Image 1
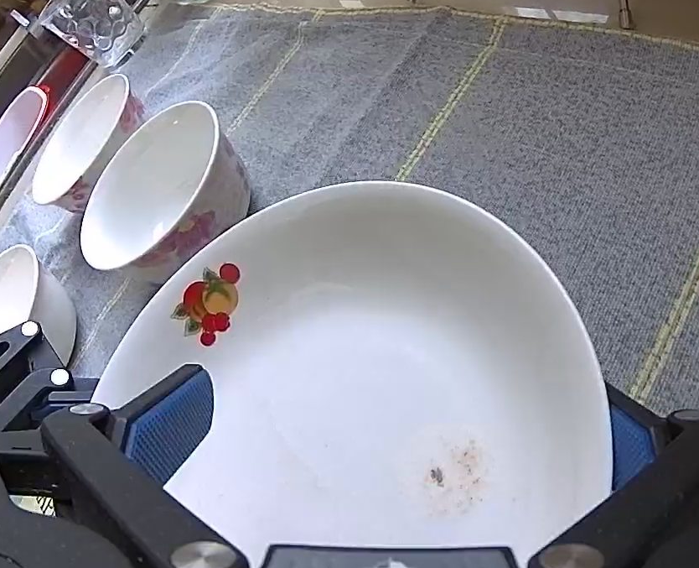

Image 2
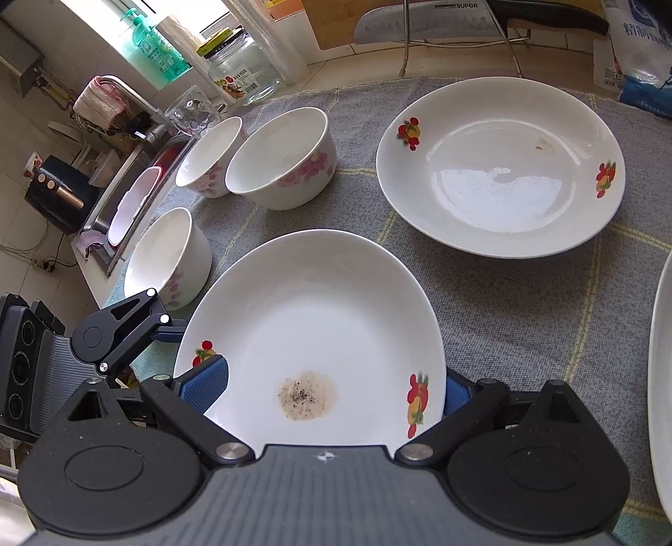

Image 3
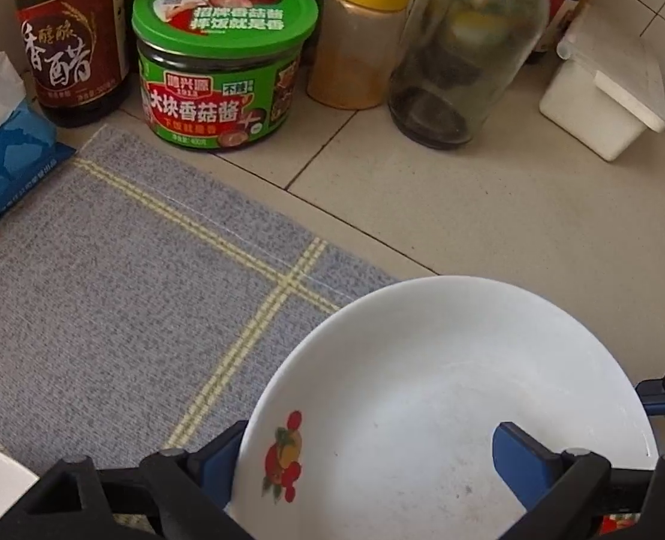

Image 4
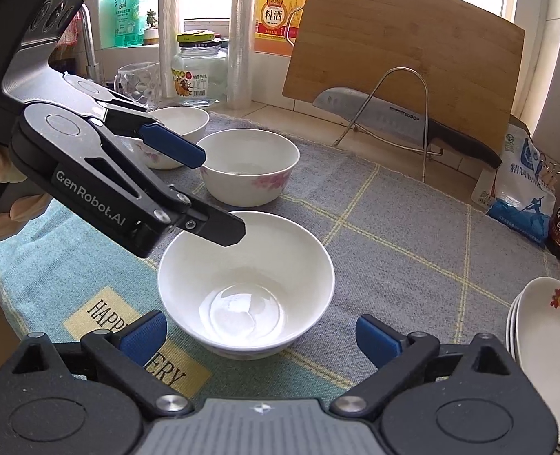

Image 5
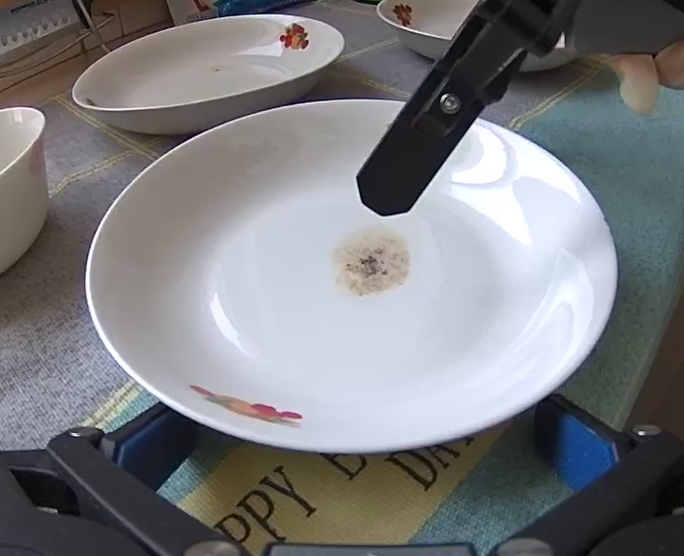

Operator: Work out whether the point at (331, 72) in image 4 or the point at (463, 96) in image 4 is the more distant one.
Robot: the point at (331, 72) in image 4
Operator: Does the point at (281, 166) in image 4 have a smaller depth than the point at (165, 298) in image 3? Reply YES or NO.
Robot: NO
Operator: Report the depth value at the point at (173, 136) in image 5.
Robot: 0.297 meters
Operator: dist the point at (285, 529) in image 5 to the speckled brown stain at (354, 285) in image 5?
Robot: 0.089 meters
